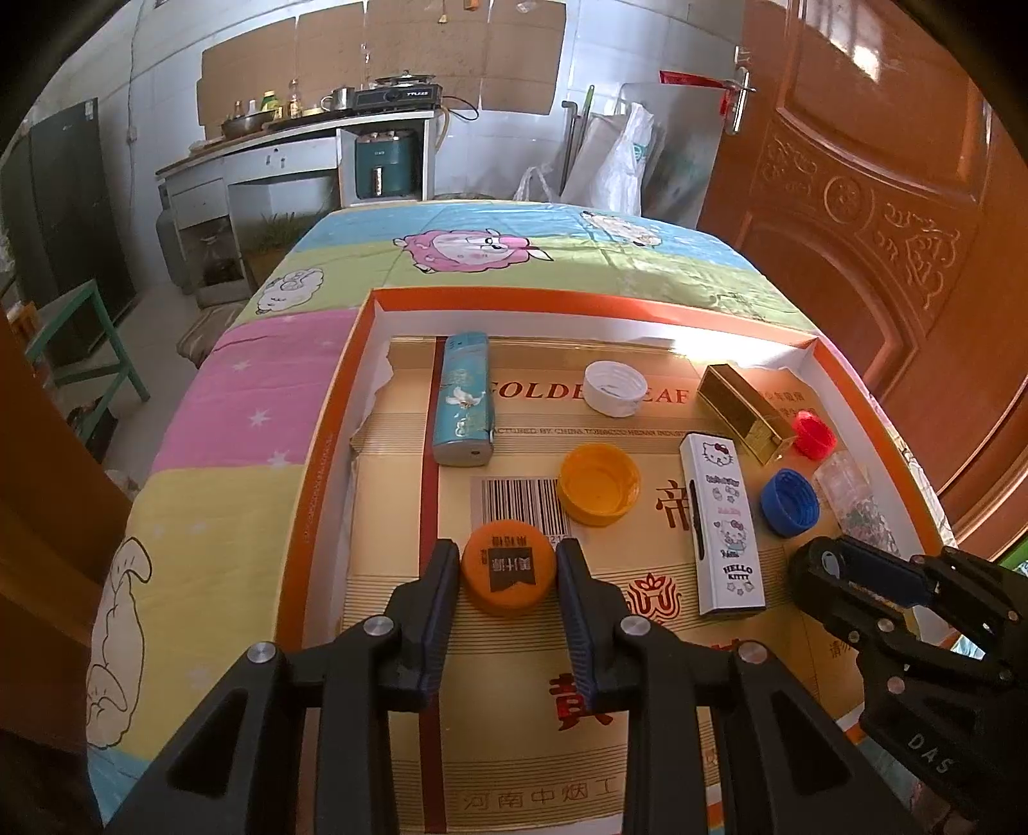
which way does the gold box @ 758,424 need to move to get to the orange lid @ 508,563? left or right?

Left.

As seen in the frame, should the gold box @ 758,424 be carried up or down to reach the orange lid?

Down.

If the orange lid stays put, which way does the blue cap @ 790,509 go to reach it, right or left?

Left.

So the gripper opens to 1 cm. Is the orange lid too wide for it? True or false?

True.

